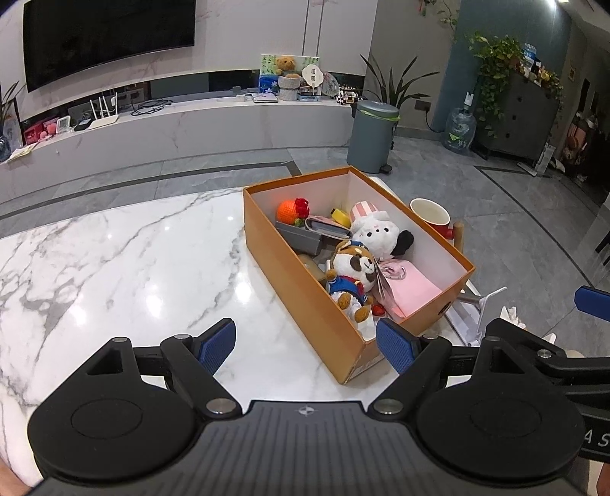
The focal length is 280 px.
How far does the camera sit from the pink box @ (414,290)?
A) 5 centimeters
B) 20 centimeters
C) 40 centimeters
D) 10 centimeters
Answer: C)
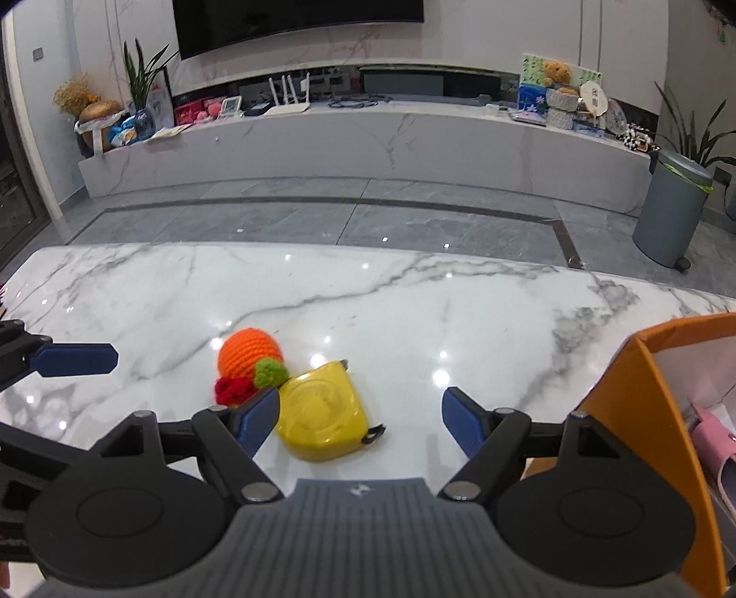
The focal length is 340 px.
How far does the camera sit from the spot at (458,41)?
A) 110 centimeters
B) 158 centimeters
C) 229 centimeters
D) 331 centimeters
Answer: A)
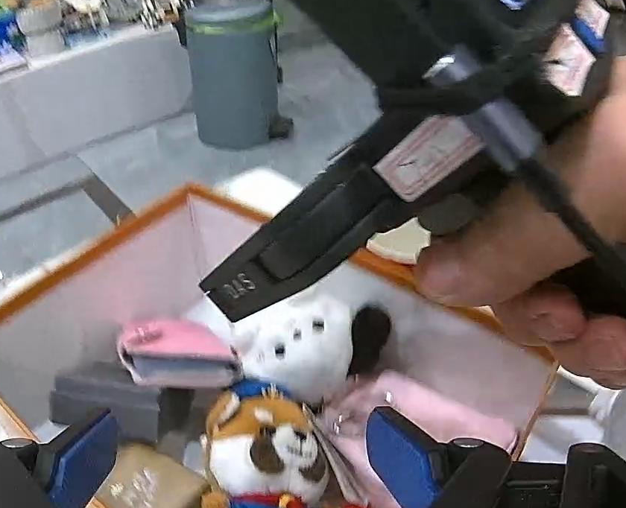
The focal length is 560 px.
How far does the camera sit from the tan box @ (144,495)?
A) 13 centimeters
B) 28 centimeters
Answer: B)
